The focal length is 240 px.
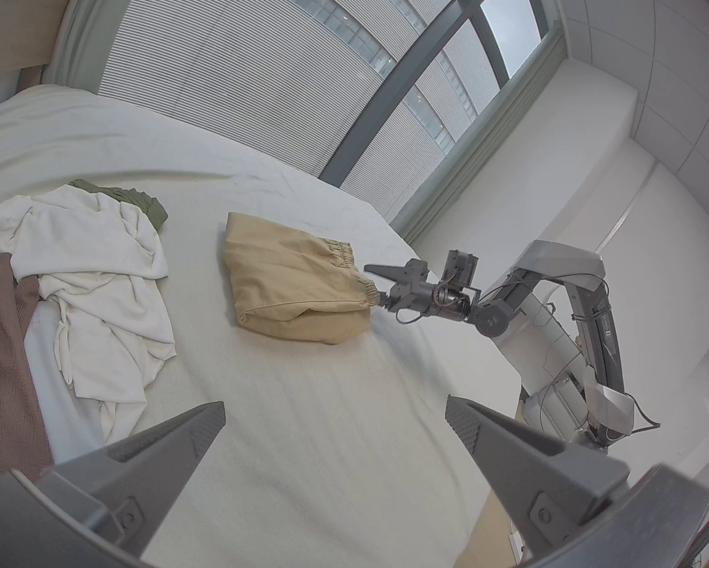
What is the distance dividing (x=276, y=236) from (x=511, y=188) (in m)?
2.076

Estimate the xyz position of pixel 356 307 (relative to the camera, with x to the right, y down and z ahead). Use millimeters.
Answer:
(4, 36, 370)

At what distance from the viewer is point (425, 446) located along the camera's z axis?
0.320 meters

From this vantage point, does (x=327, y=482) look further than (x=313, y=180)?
No

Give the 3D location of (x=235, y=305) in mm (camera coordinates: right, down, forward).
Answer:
(-147, 26, 269)

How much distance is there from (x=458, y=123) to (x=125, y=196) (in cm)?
208.7

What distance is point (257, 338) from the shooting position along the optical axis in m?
0.280

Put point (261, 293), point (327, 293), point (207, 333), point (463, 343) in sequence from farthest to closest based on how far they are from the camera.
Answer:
point (463, 343)
point (327, 293)
point (261, 293)
point (207, 333)

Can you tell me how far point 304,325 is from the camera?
0.310 metres

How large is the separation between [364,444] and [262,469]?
0.138 meters

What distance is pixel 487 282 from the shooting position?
72.68 inches

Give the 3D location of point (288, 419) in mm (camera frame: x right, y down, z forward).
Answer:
(-70, 148, 228)

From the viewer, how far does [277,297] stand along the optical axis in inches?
11.14

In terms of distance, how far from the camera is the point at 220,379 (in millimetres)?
212

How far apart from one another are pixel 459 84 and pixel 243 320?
6.558ft

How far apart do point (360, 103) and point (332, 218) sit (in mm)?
939

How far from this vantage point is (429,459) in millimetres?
304

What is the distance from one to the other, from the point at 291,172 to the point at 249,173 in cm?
39.0

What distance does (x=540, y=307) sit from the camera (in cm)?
176.6

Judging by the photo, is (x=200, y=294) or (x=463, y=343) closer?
(x=200, y=294)

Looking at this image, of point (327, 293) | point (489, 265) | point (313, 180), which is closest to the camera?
point (327, 293)

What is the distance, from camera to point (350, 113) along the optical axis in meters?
1.234

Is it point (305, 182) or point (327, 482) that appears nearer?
point (327, 482)
